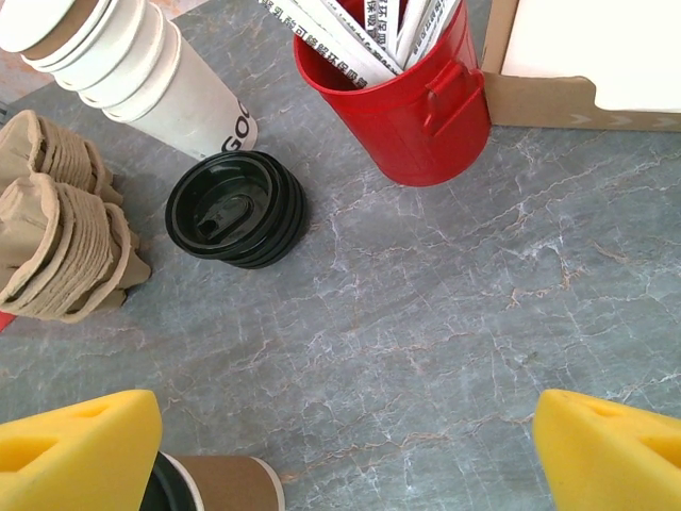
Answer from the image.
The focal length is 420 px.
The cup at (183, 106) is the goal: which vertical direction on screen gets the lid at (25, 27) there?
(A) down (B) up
A
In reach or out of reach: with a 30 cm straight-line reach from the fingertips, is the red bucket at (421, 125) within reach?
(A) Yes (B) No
A
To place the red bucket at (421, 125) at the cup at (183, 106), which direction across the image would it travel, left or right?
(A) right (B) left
B
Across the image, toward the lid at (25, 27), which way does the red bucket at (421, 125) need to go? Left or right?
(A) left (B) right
A
